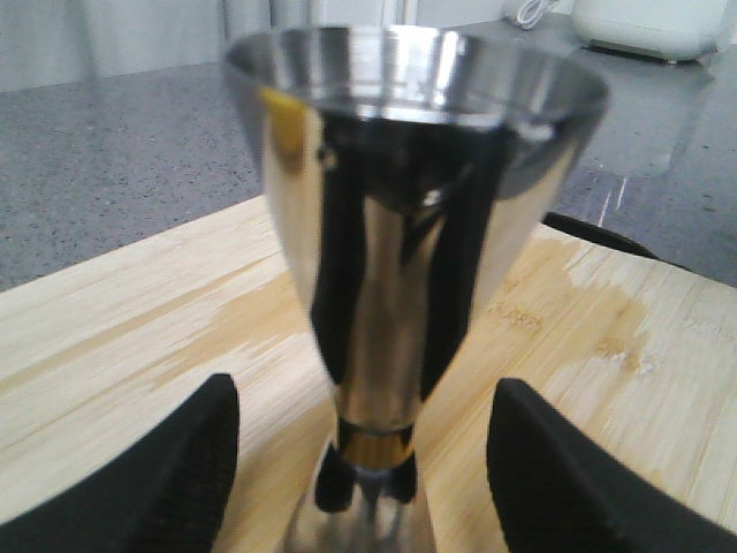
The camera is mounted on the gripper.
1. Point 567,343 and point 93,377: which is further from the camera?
point 567,343
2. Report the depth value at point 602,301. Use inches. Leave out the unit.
9.5
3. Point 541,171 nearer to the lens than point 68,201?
yes
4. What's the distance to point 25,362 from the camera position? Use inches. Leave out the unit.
7.3
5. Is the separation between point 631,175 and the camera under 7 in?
no
